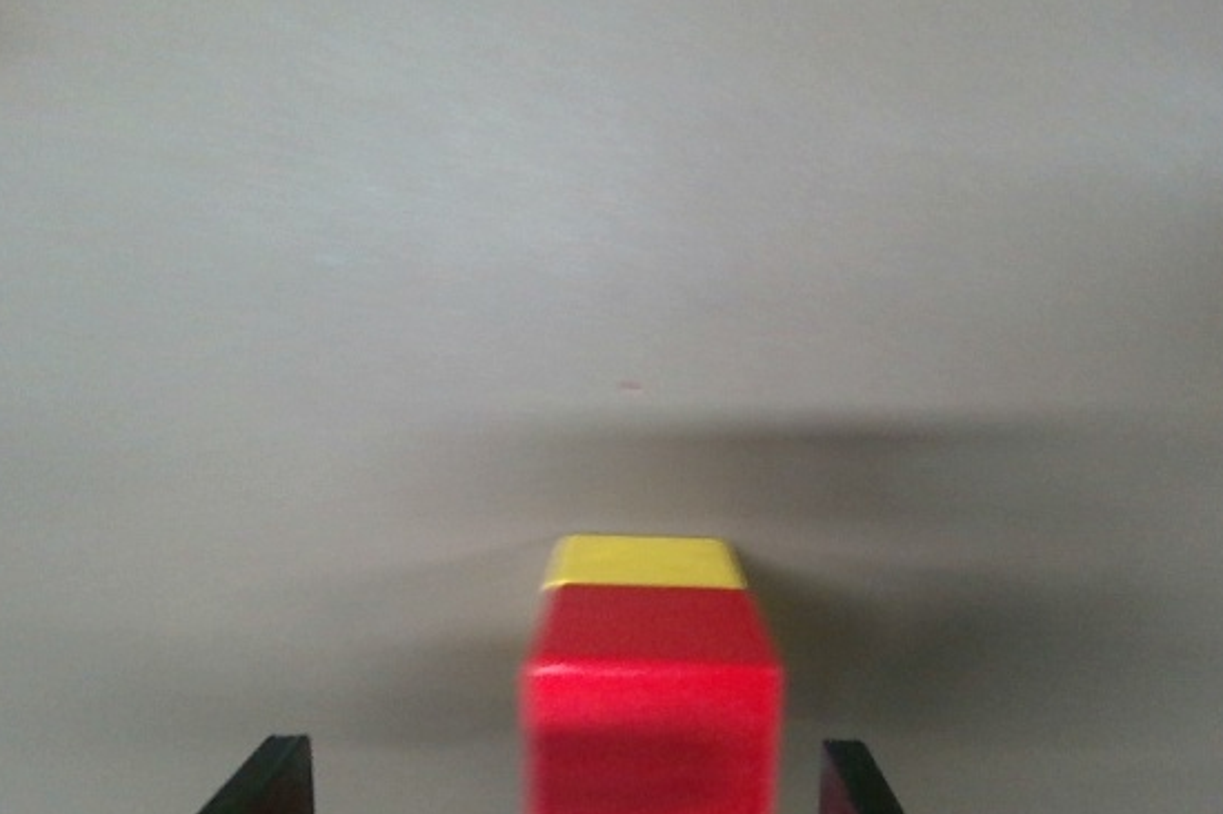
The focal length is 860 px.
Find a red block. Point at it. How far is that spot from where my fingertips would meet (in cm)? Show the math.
Where the fingertips would meet: at (568, 758), depth ≈ 16.4 cm
Red block: at (652, 683), depth ≈ 16.7 cm
Ahead = object depth − fingertip depth = 16.7 − 16.4 = 0.3 cm
Right of the fingertips ≈ 1.6 cm
Down from the fingertips ≈ -1.4 cm
Distance = √(ahead² + right² + down²) = √(0.3² + 1.6² + (-1.4)²) = 2.1 cm
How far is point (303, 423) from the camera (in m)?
0.252
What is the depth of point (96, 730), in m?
0.268
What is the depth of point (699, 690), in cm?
16.7
